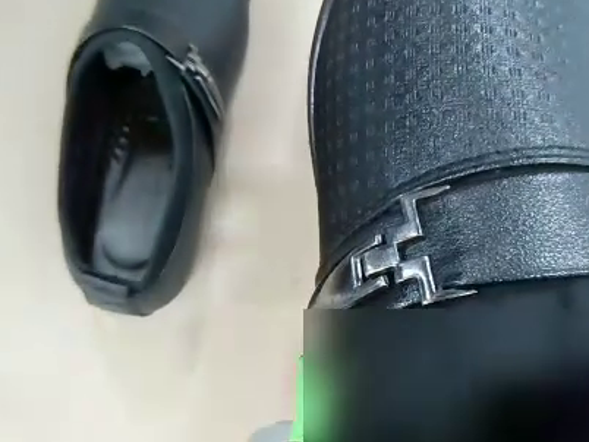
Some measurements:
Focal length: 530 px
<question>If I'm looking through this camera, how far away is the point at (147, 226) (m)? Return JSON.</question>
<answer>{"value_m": 0.280}</answer>
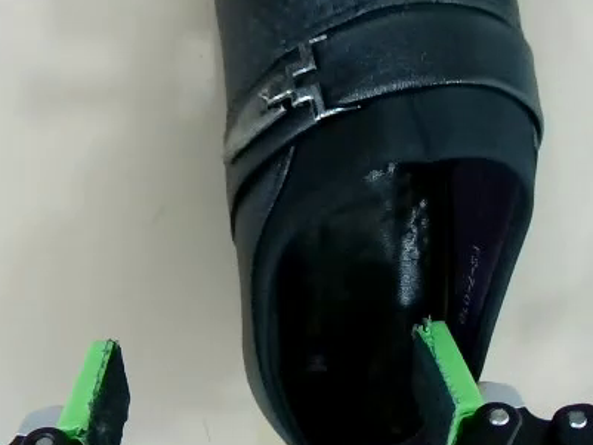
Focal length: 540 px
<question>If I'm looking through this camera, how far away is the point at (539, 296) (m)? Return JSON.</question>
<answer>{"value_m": 0.243}</answer>
